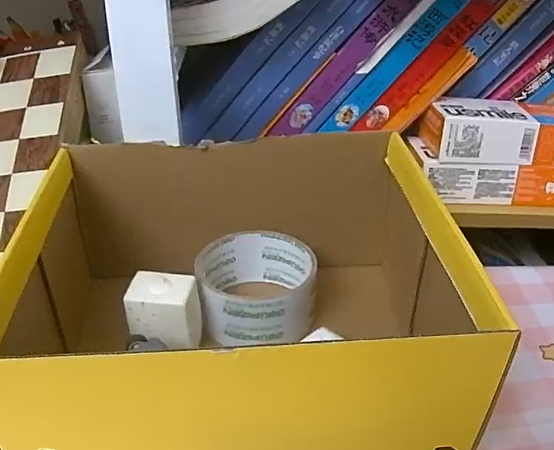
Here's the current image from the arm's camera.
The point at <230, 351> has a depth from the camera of 8 inches.
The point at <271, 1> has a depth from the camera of 15 inches.
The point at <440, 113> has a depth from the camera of 17 inches.
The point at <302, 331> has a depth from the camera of 15 inches.
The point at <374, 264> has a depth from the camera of 18 inches.
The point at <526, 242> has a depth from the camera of 25 inches.
